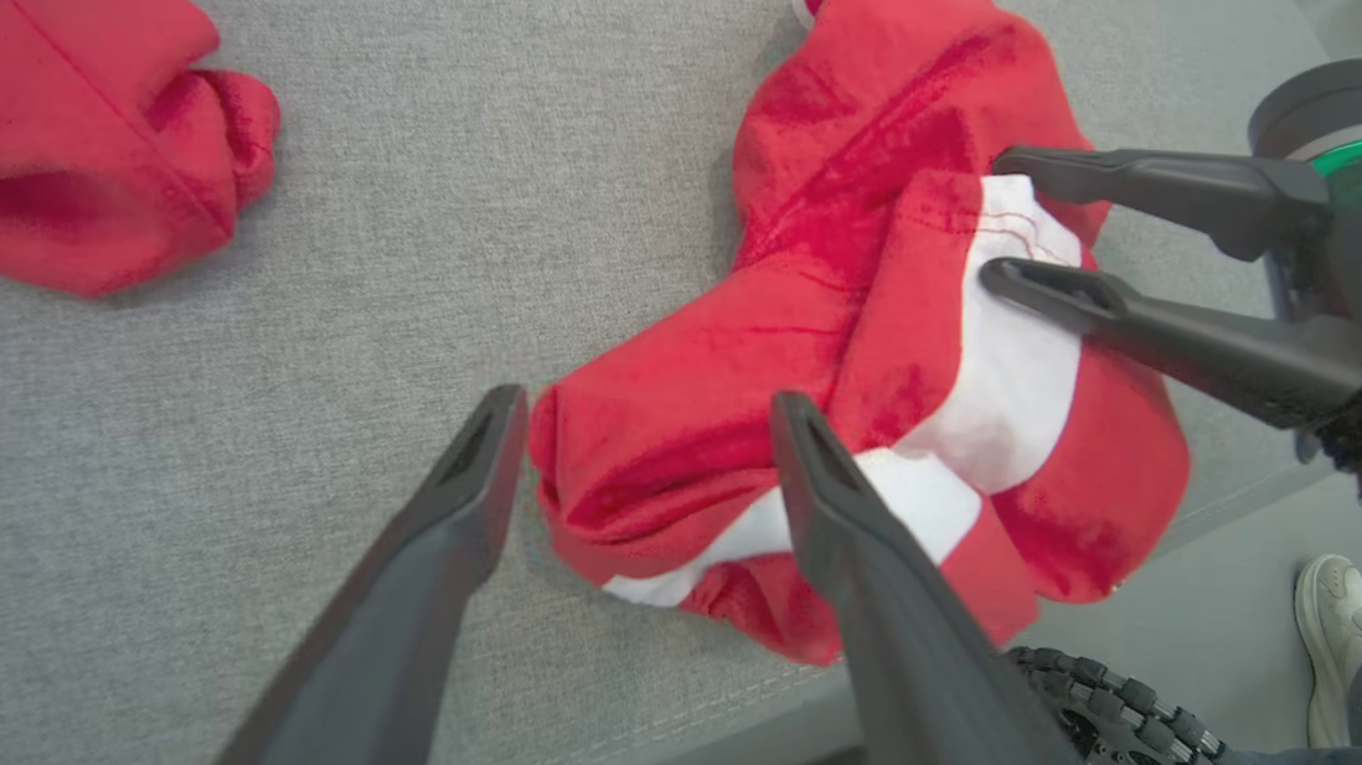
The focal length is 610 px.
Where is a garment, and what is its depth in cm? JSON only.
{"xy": [1004, 424], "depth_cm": 14.1}
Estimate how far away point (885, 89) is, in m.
0.16
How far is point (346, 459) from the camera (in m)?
0.15
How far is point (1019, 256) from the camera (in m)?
0.16
